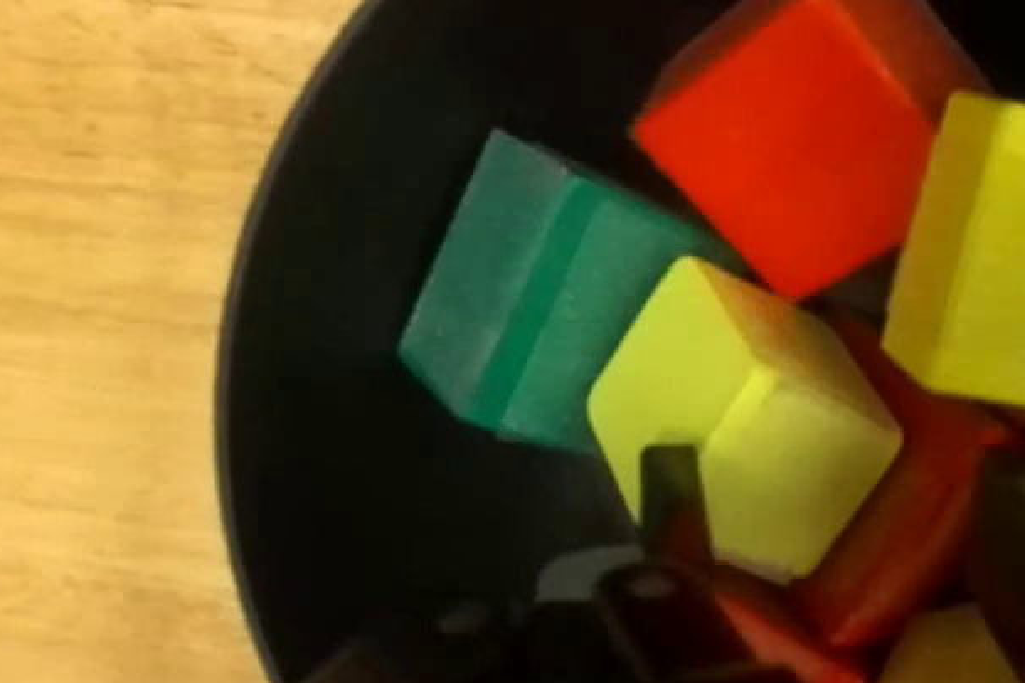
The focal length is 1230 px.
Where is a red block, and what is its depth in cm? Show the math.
Position in the image: (788, 125)
Edge pixels: (707, 217), (939, 22)
Size in pixels = √((939 - 707)² + (217 - 22)²) = 303 px
True size ≈ 4.1 cm
Distance from the camera = focal length · true size / size in pixels = 1230 · 4.1 / 303 = 16.6 cm
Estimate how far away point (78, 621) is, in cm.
24.9
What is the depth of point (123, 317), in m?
0.236
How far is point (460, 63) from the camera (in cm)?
16.8
